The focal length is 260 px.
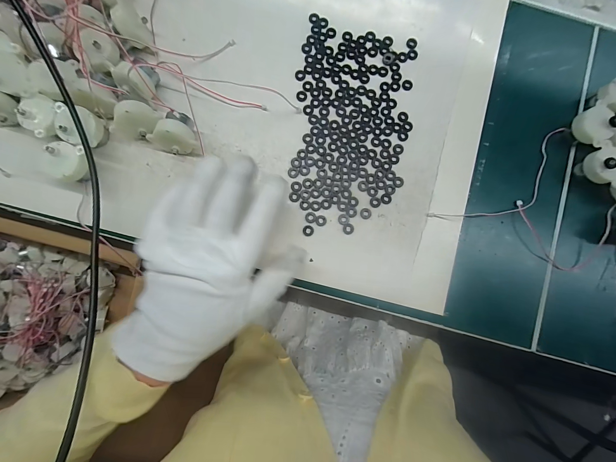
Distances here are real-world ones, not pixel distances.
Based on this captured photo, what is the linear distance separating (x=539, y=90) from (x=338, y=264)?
276 millimetres

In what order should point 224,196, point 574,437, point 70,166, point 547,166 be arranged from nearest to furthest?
point 224,196
point 70,166
point 547,166
point 574,437

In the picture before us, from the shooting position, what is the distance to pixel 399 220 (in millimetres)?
252

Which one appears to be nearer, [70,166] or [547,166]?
[70,166]

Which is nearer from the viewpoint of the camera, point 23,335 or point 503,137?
point 503,137

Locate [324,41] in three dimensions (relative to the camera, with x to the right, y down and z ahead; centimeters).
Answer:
(1.6, -19.1, 26.2)

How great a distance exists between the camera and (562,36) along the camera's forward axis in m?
0.272

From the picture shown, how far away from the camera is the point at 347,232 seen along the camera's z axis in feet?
0.814

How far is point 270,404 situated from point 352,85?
300 mm

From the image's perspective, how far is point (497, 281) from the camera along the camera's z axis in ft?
0.838

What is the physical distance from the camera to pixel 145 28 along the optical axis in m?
0.242

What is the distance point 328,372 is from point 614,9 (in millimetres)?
486

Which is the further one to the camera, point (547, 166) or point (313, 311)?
point (313, 311)

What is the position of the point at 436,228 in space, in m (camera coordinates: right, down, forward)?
(0.125, -0.002, 0.252)

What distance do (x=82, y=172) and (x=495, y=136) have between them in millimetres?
391

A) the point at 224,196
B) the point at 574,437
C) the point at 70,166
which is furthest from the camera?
the point at 574,437

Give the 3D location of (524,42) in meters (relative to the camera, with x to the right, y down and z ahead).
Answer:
(0.223, -0.195, 0.268)

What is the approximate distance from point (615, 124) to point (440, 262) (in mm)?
198

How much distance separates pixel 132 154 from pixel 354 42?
24.5 centimetres

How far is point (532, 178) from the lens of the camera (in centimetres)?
26.1

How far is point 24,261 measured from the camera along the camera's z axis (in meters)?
0.399

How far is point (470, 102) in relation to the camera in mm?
264

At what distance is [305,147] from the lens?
0.254m
